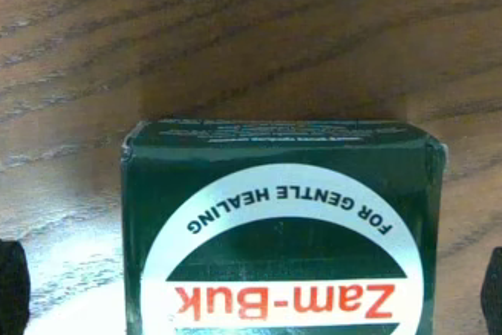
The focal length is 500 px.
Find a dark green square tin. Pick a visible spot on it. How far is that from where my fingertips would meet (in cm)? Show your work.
Where the fingertips would meet: pixel (253, 285), depth ≈ 9.5 cm
Dark green square tin: pixel (280, 211), depth ≈ 9.3 cm
Forward = object depth − fingertip depth = 9.3 − 9.5 = -0.2 cm
Right of the fingertips ≈ 0.5 cm
Down from the fingertips ≈ -1.5 cm
Straight-line distance = √(forward² + right² + down²) = √((-0.2)² + 0.5² + (-1.5)²) = 1.6 cm
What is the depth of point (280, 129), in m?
0.10
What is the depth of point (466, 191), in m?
0.12
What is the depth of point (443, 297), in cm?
12.7
